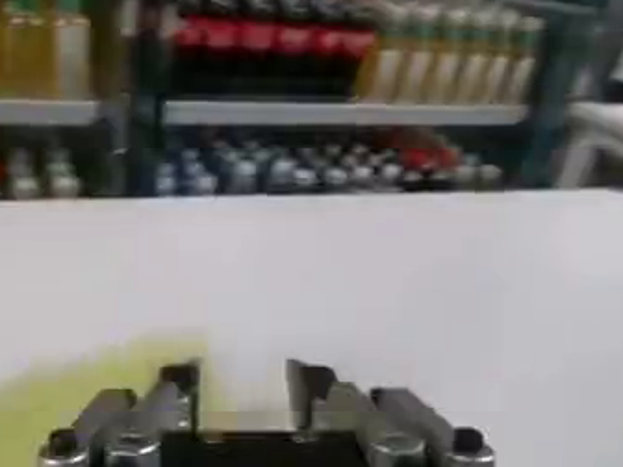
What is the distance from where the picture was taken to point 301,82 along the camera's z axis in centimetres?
118.5

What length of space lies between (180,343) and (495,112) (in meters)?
1.20

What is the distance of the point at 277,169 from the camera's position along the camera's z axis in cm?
122.5

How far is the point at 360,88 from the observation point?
1269 mm

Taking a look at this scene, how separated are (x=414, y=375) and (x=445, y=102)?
1.06m

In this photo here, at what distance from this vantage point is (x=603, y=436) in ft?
1.30

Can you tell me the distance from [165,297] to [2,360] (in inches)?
4.73

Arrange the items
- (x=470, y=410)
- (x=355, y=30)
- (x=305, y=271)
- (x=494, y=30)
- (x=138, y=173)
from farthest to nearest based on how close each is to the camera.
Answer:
(x=494, y=30) > (x=355, y=30) > (x=138, y=173) > (x=305, y=271) > (x=470, y=410)

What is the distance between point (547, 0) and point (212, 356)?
1363mm

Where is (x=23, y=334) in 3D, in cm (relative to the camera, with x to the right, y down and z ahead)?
(-17.3, 6.1, 34.5)

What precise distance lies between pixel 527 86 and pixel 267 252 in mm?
1159

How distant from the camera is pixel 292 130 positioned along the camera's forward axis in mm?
1451

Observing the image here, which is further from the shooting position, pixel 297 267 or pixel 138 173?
pixel 138 173

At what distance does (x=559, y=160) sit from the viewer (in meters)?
1.48

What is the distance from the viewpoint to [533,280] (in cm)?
56.8

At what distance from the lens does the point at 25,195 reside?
958 millimetres

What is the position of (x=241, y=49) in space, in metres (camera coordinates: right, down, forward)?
(-0.127, -0.329, 1.084)

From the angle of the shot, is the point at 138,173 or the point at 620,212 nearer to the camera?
the point at 620,212

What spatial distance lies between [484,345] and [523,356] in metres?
0.03

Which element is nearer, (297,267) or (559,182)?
(297,267)

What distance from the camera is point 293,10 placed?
1106 mm

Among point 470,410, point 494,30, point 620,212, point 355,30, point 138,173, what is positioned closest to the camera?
point 470,410

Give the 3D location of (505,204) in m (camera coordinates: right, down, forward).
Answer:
(0.212, -0.032, 0.729)
